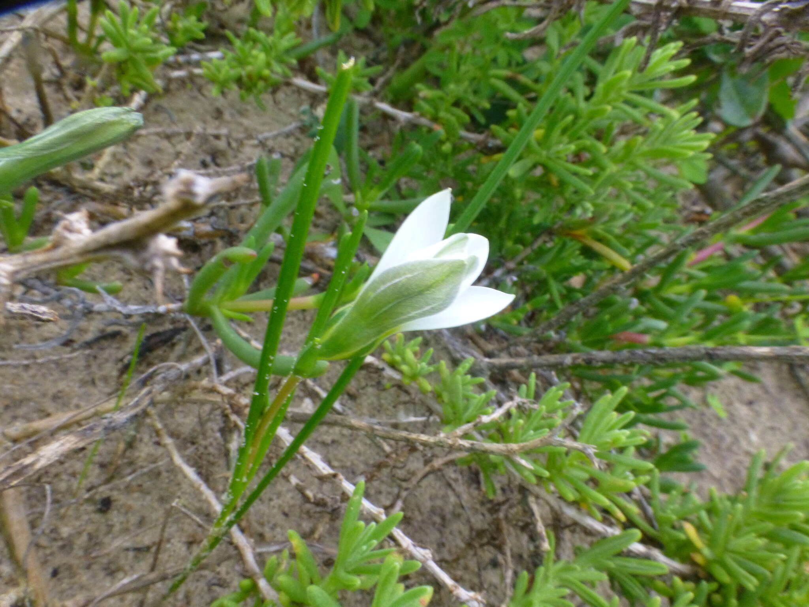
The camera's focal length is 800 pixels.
**Question:** Ranking the white petal located at (464, 309) and the dead branch located at (608, 532) by distance from the camera, which comes out farther? Reply in plain English.
**Answer:** The dead branch is the more distant one.

**Question:** Ranking the white flower located at (417, 285) and the dry white stick located at (485, 418) by distance from the camera, which comes out farther? Reply in plain English.
**Answer:** The dry white stick is the more distant one.

**Question:** Ranking the bare woody branch located at (442, 440) and the spot at pixel (510, 380) by distance from the camera, which comes out farther? Reply in plain English.
**Answer:** The spot at pixel (510, 380) is the more distant one.

**Question:** Ranking the spot at pixel (227, 111) and the spot at pixel (657, 518) by distance from the camera, which comes out farther? Reply in plain English.
**Answer:** The spot at pixel (227, 111) is the more distant one.

**Question:** Checking: how far is the spot at pixel (294, 136) from my camera right now? Report lengths in m. Reply in plain English.
**Answer:** 0.232 metres.

**Question:** How much distance lies between the dead branch located at (608, 532) and the dry white stick located at (485, 418), point to point? Report lengths in m. Reply in plain English.
**Answer:** Roughly 0.035 metres in a straight line.

**Question:** If you measured straight from the bare woody branch located at (442, 440) to the white petal located at (464, 309) with a ruler, what would you get? Report lengths in m. Reply in plain English.
**Answer:** I get 0.041 metres.

